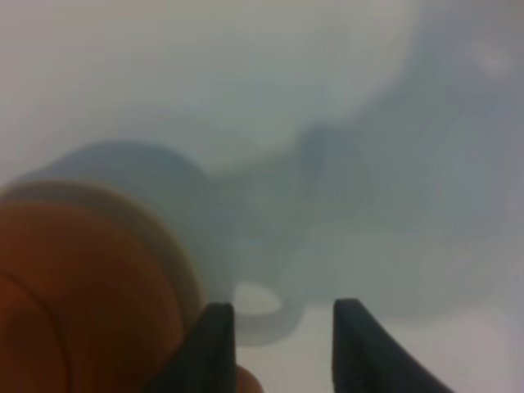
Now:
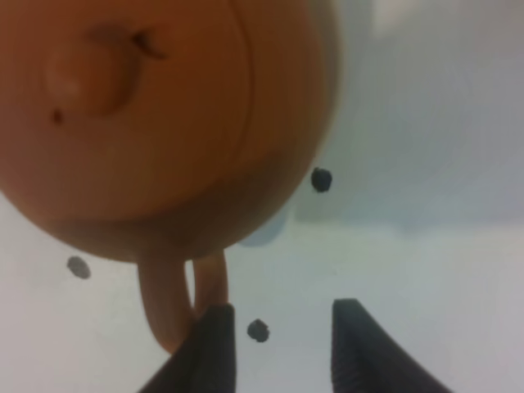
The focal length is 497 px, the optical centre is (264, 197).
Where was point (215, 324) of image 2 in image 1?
on the gripper
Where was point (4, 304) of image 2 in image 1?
out of view
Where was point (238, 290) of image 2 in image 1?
out of view
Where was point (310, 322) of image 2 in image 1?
out of view
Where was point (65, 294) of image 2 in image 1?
out of view
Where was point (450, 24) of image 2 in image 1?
[325, 241]
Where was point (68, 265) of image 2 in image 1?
out of view
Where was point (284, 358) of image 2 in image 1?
out of view
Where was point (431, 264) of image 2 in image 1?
out of view
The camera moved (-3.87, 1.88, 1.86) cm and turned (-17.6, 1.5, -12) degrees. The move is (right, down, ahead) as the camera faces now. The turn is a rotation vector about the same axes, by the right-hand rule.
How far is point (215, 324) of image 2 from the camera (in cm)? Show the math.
Same point in image 1: it moves with the camera, so can't triangulate
Depth by eye ≈ 10.2 cm
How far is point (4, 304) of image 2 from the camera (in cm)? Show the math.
Same point in image 1: out of view, so can't triangulate
Depth by eye ≈ 18.7 cm
